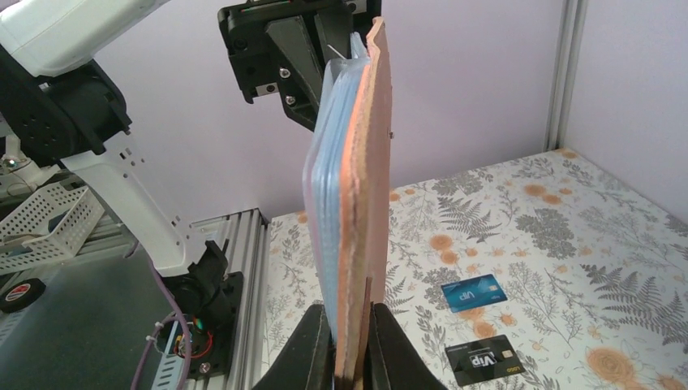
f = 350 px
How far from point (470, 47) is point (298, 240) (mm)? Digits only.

521

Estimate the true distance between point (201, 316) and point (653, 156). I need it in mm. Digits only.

797

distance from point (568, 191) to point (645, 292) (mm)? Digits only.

246

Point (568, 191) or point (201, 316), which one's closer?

point (201, 316)

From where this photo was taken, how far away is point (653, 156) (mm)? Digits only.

595

